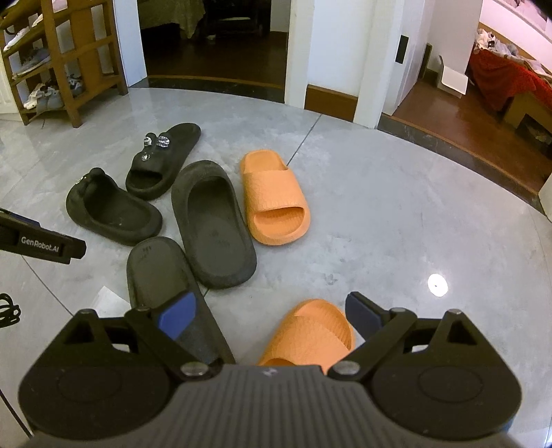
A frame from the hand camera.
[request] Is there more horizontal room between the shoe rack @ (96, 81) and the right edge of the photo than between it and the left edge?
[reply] yes
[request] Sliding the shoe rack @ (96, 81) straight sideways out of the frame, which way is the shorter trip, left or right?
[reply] left
